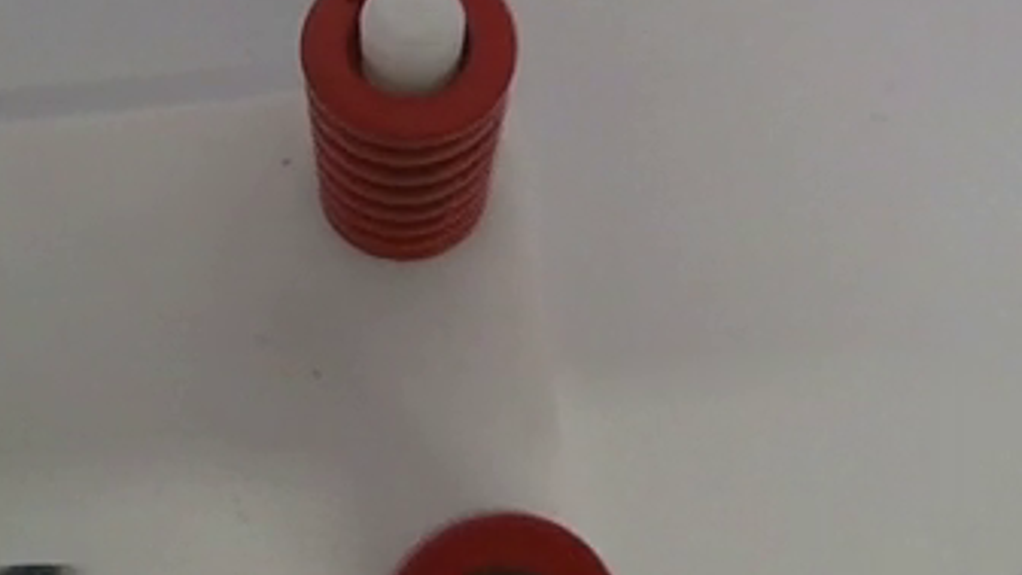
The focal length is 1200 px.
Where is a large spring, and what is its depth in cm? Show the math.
Location: (409, 38)
Opposite edges: (311, 103), (503, 103)
Size in pixels = 503 - 311 = 192 px
True size ≈ 2.6 cm
Depth = focal length · true size / size in pixels = 1200 · 2.6 / 192 = 16.2 cm
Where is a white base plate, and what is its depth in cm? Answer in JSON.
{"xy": [86, 342], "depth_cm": 19.7}
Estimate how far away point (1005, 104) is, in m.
0.248
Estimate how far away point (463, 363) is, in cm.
20.3
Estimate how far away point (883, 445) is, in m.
0.218
